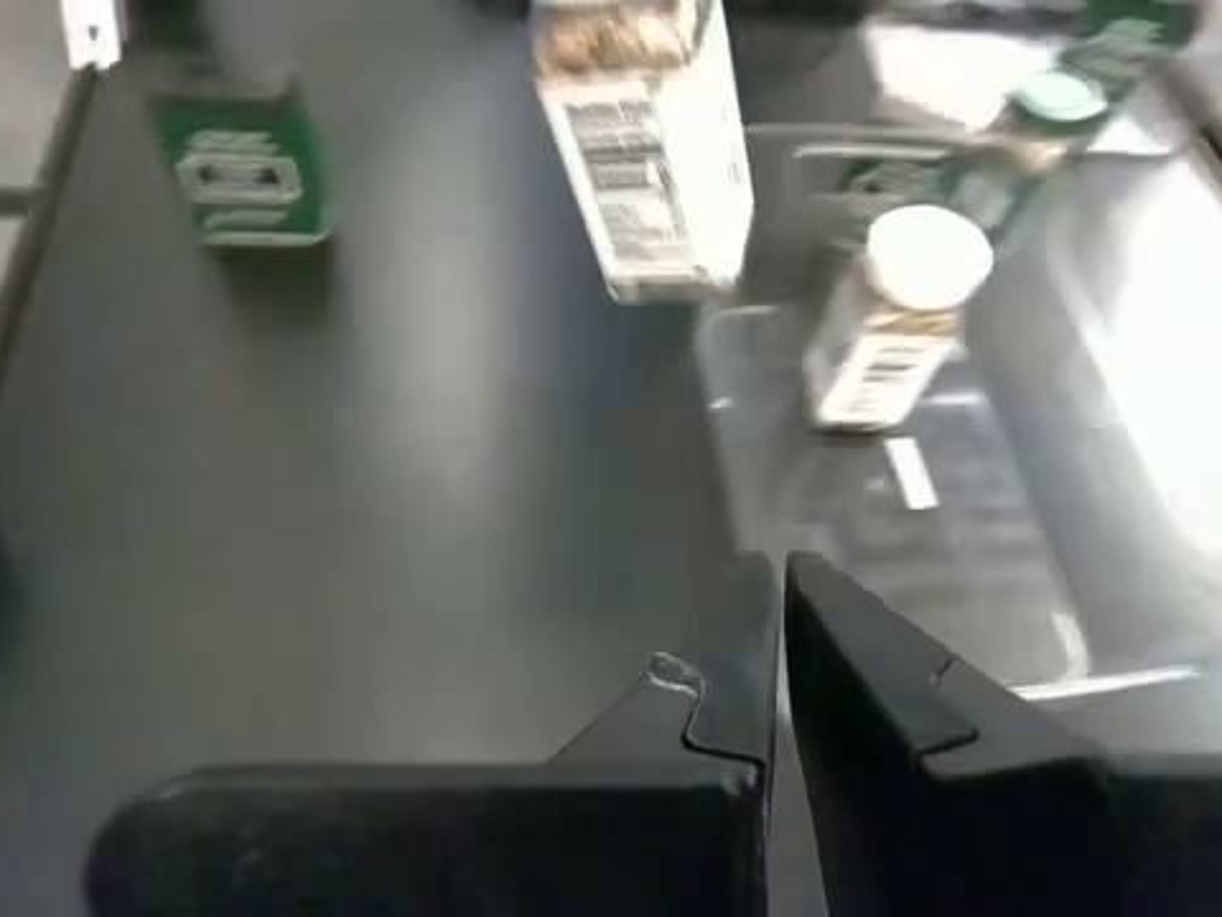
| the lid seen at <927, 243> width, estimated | 0.050 metres |
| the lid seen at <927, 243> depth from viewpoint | 0.332 metres |
